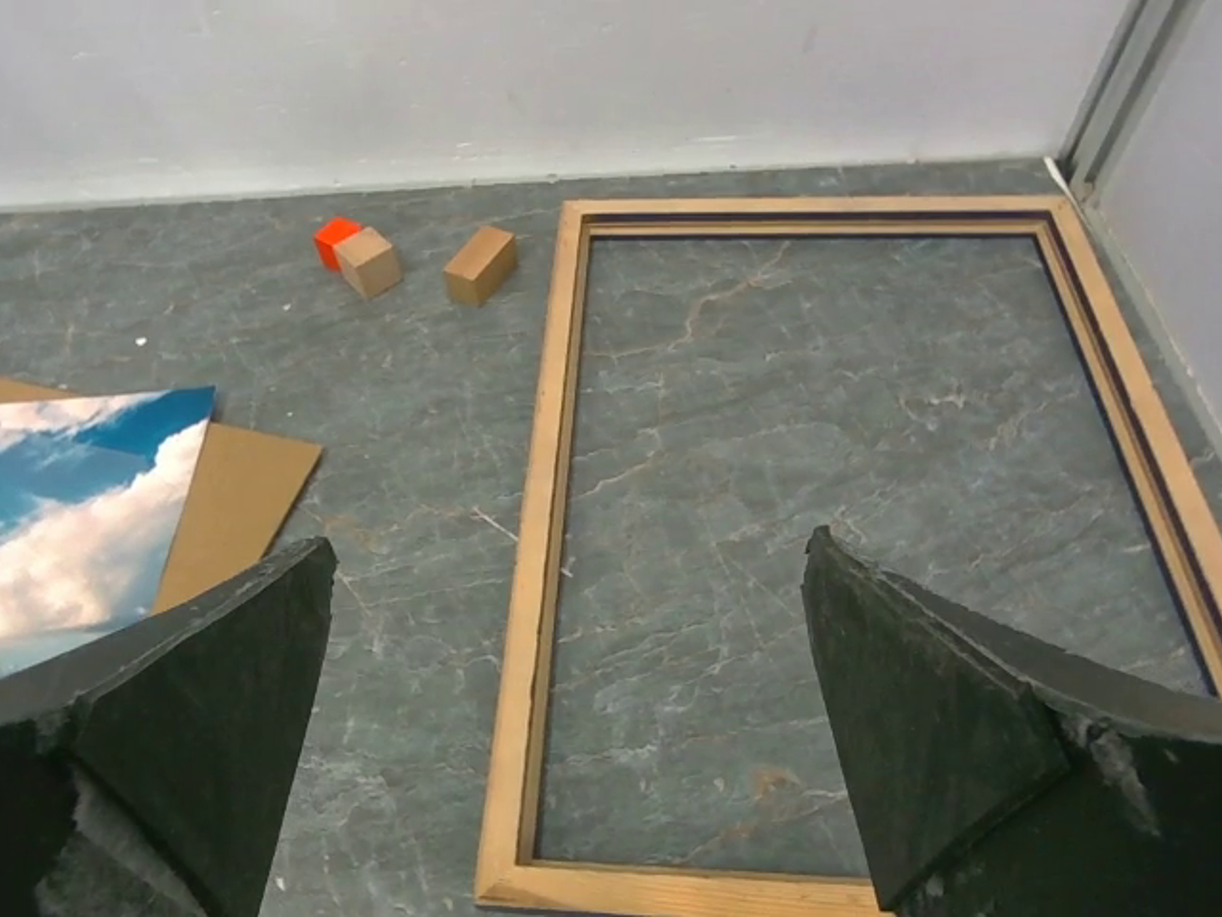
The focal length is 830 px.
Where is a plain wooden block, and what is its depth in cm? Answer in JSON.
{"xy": [480, 266], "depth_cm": 53.2}
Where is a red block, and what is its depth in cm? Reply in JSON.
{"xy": [338, 228], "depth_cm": 55.9}
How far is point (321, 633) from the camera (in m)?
0.142
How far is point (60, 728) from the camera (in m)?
0.070
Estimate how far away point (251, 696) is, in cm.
11.0
